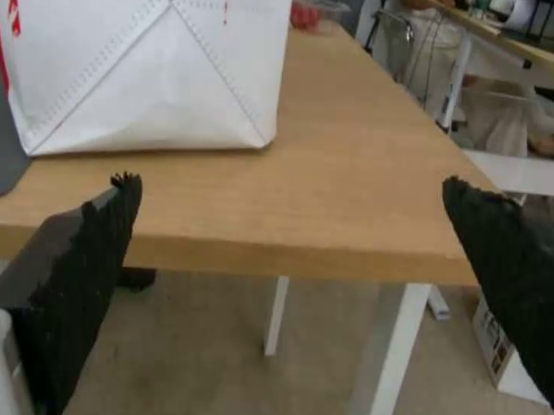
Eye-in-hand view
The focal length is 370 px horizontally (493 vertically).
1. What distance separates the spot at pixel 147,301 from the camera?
1.24 m.
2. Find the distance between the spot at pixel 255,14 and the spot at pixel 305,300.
1.17 m.
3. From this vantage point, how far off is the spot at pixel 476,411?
1.22 m.
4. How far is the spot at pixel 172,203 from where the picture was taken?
0.26 m.
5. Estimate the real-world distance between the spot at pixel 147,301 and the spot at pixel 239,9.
1.10 m.
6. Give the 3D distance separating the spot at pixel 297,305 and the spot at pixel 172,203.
1.15 m.
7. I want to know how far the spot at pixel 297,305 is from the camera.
1.37 m.
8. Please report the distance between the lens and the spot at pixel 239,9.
0.28 m.
